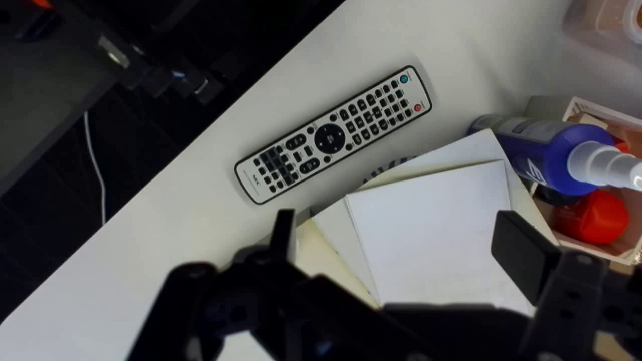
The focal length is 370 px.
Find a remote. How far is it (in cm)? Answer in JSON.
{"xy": [333, 134], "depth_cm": 37.6}
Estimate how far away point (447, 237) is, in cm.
35.3
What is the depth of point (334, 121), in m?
0.37
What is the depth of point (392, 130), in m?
0.38
